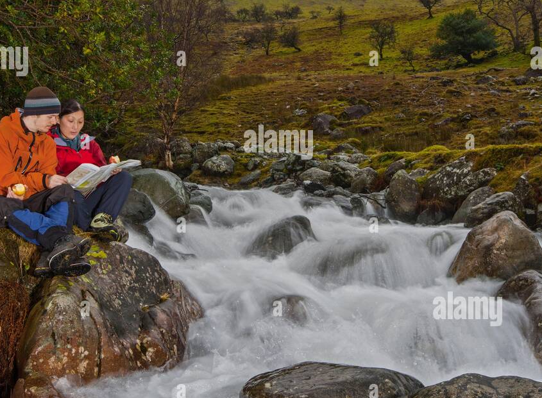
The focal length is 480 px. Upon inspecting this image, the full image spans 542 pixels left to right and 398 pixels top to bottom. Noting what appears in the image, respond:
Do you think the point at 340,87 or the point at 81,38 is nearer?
the point at 81,38

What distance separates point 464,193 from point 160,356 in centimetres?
1082

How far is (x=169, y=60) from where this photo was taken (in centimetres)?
1768

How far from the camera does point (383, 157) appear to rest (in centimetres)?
2116

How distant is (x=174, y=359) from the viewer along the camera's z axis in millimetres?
7212

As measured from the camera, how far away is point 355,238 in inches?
481

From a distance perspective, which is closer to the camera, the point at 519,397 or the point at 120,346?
the point at 519,397

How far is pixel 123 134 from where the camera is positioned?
2430 centimetres

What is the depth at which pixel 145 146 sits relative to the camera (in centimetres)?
2369

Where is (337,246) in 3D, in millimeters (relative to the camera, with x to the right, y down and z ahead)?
(1637, 1162, 11843)

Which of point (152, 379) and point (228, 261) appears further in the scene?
point (228, 261)

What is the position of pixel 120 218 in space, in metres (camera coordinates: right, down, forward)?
(-3.67, 0.45, 11.70)

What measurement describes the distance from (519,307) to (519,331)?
48 centimetres

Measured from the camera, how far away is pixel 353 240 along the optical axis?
12141 millimetres

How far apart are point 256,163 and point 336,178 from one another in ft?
16.3

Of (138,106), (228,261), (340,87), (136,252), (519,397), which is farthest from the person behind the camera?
(340,87)

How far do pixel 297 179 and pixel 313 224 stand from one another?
6.25m

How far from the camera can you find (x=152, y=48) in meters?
15.7

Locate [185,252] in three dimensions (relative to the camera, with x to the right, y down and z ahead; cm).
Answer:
(-207, 128, 1157)

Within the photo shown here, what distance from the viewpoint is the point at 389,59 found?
6037 cm

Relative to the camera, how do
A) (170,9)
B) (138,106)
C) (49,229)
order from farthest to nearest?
(170,9) > (138,106) > (49,229)

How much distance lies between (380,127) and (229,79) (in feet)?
76.2

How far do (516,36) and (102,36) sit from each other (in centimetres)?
5562
